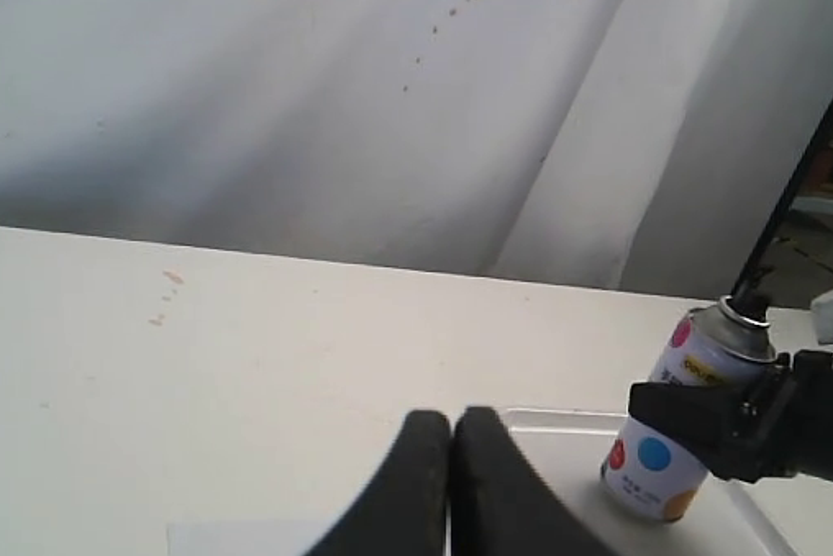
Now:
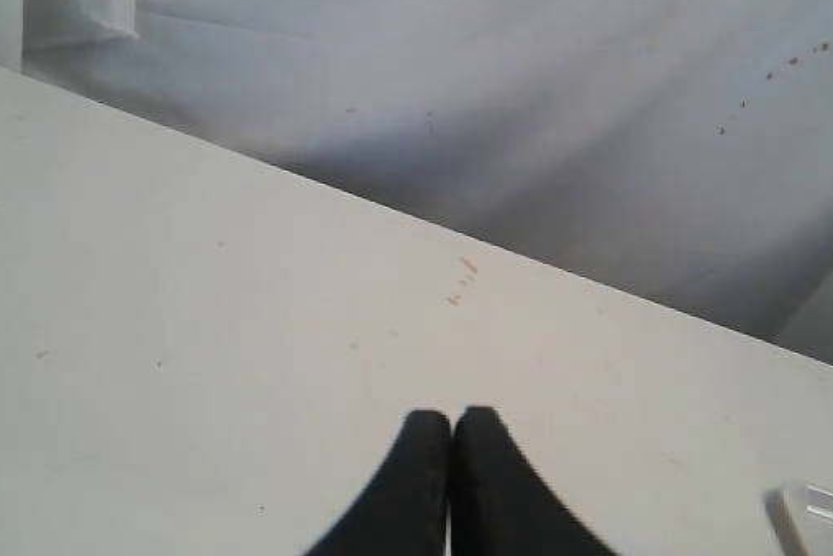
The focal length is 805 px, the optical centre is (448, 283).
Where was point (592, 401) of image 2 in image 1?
[314, 387]
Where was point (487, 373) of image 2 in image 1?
[202, 390]
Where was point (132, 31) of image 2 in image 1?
out of view
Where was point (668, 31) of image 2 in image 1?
[325, 3]
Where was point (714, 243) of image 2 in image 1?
[423, 192]
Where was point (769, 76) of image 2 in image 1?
[431, 30]
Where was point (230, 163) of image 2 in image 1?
out of view
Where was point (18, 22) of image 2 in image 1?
out of view
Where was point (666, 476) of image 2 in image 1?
[389, 440]
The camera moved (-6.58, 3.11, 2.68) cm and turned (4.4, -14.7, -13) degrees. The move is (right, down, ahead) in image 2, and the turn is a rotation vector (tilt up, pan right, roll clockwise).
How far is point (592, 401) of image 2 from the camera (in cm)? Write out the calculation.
Same point in image 1: (314, 387)
Lens distortion: small
Corrected for the turn = (314, 387) rotated by (-4.4, 14.7, 13) degrees = (493, 439)
Disparity in x = 493 − 592 = -99 px
Pixels from centre = 493 − 448 = 45 px
Depth = (focal length × move right − pixels from centre × move ahead) ÷ disparity = (805 × (-6.58) − 45 × 2.68) ÷ (-99) = (-5296.9 − 120.6) ÷ (-99) = -5417.5 ÷ (-99) = 54.7 cm
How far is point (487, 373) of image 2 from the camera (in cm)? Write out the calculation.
Same point in image 1: (202, 390)
Lens distortion: small
Corrected for the turn = (202, 390) rotated by (-4.4, 14.7, 13) degrees = (389, 414)
Disparity in x = 389 − 487 = -98 px
Pixels from centre = 389 − 448 = -59 px
Depth = (focal length × move right − pixels from centre × move ahead) ÷ disparity = (805 × (-6.58) − (-59) × 2.68) ÷ (-98) = (-5296.9 − (-158.12)) ÷ (-98) = -5138.78 ÷ (-98) = 52.4 cm
